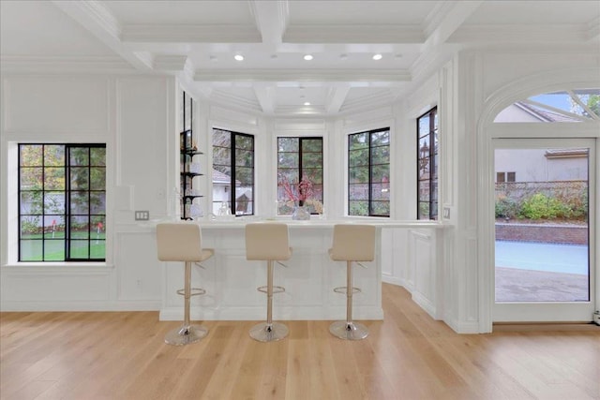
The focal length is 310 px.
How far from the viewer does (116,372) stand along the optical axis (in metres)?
2.50

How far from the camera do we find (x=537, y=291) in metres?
3.37

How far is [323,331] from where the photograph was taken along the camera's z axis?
10.6 feet

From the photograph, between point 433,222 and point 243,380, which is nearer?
point 243,380

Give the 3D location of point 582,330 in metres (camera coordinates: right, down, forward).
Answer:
(2.96, 1.36, 3.24)

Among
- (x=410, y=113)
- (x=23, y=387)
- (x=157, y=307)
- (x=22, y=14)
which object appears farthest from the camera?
(x=410, y=113)

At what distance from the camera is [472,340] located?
3.05 metres

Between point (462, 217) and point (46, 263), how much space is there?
16.3 feet

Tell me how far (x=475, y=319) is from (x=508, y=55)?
9.15 feet

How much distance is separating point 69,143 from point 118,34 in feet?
5.71

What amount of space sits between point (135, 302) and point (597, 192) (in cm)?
540

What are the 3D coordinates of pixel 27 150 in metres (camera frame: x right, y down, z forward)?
(-3.49, -0.64, 3.96)

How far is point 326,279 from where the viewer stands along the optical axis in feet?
11.5

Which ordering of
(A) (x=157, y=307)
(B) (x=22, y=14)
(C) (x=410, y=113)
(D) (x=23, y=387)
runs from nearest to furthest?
1. (D) (x=23, y=387)
2. (B) (x=22, y=14)
3. (A) (x=157, y=307)
4. (C) (x=410, y=113)

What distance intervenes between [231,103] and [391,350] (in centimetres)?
429

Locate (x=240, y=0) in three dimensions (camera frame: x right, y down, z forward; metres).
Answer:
(-0.51, -1.72, 2.67)

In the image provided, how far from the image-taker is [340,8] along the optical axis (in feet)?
9.13

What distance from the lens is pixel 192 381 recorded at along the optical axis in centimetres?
237

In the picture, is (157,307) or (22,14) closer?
(22,14)

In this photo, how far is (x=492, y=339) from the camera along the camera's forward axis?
3072 millimetres

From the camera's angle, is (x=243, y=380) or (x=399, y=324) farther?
(x=399, y=324)

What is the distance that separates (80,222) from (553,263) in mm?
5627

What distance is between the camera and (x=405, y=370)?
2.53m
